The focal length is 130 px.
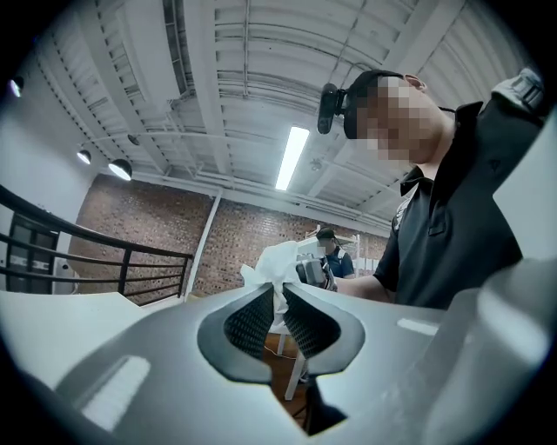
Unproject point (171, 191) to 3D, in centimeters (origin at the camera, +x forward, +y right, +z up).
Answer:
(277.1, -278.8, 77.1)

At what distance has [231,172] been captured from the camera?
9.598 feet

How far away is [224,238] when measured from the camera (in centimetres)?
271.4

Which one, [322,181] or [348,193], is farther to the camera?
[348,193]

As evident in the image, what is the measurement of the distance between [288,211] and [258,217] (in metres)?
0.733

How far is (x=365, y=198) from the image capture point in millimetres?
2965

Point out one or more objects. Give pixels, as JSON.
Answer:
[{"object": "tissue", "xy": [277, 262]}]

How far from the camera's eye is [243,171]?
2925 millimetres

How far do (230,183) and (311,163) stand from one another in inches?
71.62

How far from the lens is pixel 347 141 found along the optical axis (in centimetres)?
140.3

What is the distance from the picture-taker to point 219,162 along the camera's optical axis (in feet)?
7.513

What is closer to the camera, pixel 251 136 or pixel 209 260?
pixel 251 136

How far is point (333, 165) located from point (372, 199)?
1856mm

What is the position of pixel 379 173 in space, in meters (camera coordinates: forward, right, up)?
(2.147, 1.965, 0.954)

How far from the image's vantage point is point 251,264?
2.664m

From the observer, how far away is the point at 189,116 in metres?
1.575

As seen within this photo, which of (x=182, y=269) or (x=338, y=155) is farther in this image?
(x=182, y=269)

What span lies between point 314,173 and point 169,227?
347.5 cm
